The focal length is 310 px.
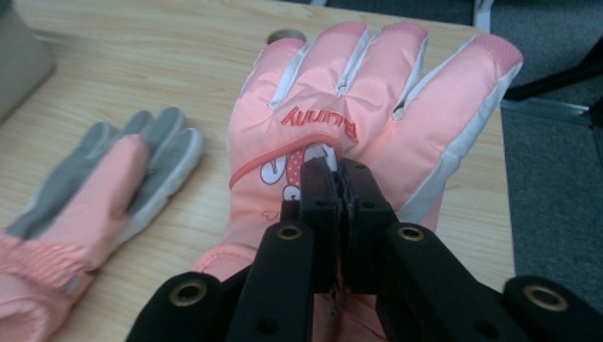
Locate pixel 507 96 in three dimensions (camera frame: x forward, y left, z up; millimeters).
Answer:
(1119, -751, 271)

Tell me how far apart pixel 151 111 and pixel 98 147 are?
0.079 m

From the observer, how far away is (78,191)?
228mm

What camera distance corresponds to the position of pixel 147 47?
391 mm

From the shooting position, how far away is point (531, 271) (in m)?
0.815

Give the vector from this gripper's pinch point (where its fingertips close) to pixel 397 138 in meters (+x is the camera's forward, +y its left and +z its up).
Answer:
(0.014, -0.031, 0.020)

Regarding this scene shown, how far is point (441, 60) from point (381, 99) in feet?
0.916

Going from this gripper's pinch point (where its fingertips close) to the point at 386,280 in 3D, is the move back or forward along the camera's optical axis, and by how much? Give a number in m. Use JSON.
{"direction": "back", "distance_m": 0.039}

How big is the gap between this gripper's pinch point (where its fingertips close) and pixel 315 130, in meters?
0.024

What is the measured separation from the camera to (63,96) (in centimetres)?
34.6

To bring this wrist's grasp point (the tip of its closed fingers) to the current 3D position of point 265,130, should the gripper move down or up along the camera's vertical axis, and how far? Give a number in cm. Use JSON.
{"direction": "up", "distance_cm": 2.4}

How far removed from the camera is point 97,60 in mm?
379

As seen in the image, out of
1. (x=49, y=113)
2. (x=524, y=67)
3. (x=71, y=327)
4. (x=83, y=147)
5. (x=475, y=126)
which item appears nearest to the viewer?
(x=475, y=126)

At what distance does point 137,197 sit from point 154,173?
24mm

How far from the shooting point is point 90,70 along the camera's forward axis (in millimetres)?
369

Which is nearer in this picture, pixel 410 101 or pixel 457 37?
pixel 410 101

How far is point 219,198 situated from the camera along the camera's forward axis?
0.891 ft

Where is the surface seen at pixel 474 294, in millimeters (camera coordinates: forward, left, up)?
(53, -30, -21)

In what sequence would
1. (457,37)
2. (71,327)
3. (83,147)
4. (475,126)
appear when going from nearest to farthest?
1. (475,126)
2. (71,327)
3. (83,147)
4. (457,37)

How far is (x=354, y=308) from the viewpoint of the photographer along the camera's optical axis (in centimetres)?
9.3

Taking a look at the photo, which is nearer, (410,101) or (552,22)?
(410,101)

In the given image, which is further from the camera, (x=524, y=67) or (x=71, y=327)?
(x=524, y=67)

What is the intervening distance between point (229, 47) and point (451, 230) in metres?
0.322

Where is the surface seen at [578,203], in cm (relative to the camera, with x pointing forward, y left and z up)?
(91.4, -82.6, -9.7)

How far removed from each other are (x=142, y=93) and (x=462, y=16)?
1.554 metres

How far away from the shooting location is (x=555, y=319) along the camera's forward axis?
0.164 feet

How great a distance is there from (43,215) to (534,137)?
128.4 cm
